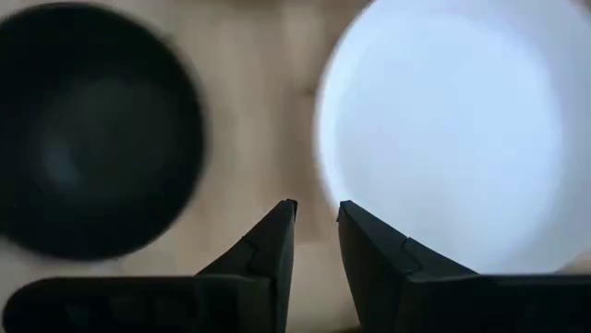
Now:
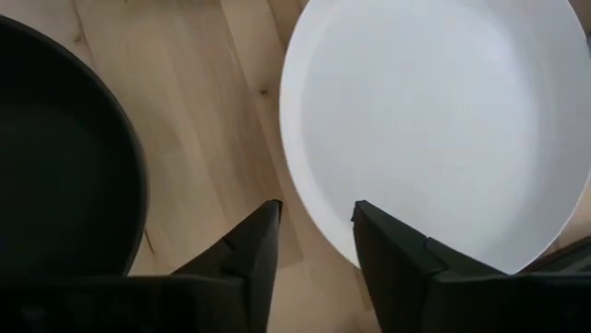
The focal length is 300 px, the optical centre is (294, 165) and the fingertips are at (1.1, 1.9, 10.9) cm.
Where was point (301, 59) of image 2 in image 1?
[344, 66]
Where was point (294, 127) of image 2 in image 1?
[329, 125]
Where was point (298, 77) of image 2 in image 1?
[338, 82]
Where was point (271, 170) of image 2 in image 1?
[306, 162]
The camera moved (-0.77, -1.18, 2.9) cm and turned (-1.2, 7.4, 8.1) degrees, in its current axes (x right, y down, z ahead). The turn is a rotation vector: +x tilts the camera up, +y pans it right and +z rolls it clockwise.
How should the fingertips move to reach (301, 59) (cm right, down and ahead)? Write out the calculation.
Same point in image 1: (344, 66)
Lens distortion: small
Corrected for the turn = (344, 66) rotated by (1.2, -7.4, -8.1) degrees = (290, 57)
Shift in x = 290 − 301 = -11 px
Pixels from centre = 290 − 294 = -4 px
Depth = (focal length × move right − pixels from centre × move ahead) ÷ shift = (300 × (-0.77) − (-4) × 2.9) ÷ (-11) = (-231 − (-11.6)) ÷ (-11) = -219.4 ÷ (-11) = 19.9 cm
Right of the camera = (x − centre x) × depth ÷ focal length = (301 − 294) × 19.9 ÷ 300 = 0.5 cm
Down from the camera = (y − centre y) × depth ÷ focal length = (59 − 165) × 19.9 ÷ 300 = -7.0 cm
From the fingertips = (right, down, depth) − fingertips = (0.5, -7.0, 19.9) − (1.1, 1.9, 10.9) = (-0.6, -8.9, 9.0) cm
Between the fingers? no
